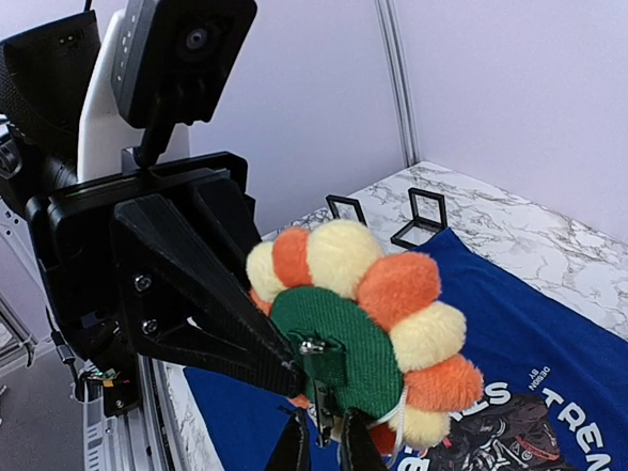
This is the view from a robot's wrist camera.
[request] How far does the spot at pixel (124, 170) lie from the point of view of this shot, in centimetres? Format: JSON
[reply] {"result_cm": 13.1}
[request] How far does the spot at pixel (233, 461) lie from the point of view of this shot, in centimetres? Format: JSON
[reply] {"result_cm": 34.8}
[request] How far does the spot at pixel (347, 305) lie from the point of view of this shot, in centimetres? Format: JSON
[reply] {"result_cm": 8.1}
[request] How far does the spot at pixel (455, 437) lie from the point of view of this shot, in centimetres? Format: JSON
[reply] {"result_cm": 31.4}
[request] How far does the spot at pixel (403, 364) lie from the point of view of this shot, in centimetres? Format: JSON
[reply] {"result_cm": 7.5}
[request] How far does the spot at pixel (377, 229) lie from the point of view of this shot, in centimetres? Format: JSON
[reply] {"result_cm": 67.3}
